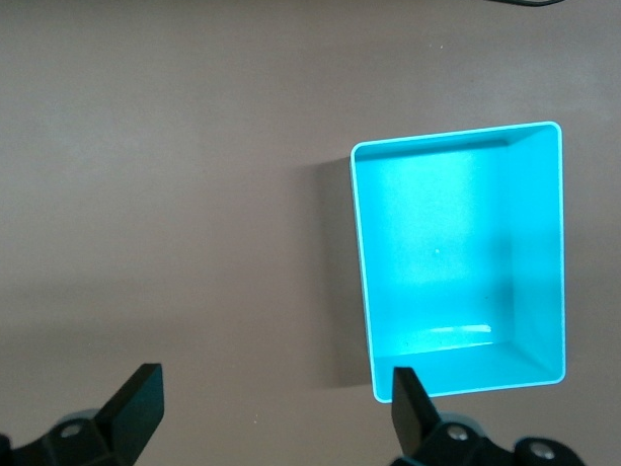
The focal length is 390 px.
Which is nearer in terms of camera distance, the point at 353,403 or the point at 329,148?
the point at 329,148

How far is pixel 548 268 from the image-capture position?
507 millimetres

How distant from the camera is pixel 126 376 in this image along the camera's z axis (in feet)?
1.94

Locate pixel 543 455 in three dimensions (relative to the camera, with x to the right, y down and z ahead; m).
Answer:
(0.055, 0.053, 0.093)

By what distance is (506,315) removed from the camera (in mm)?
589

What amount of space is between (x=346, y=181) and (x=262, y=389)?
1.109 ft

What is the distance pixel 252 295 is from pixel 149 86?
327 mm

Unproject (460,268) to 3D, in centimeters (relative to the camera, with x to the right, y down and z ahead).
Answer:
(22.1, 5.3, 57.8)

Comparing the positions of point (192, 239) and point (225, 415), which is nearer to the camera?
point (192, 239)

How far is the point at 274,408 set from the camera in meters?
0.60

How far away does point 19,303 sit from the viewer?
57.3cm

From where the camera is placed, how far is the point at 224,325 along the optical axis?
583mm

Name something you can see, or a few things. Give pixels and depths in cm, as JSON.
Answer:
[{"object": "bin", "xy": [447, 250], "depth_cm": 57.4}]

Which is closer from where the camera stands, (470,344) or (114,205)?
(114,205)

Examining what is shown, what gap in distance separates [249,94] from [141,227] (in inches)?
9.61

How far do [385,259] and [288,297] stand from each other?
0.15m

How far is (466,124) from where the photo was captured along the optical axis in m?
0.55

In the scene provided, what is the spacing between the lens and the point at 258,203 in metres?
0.56
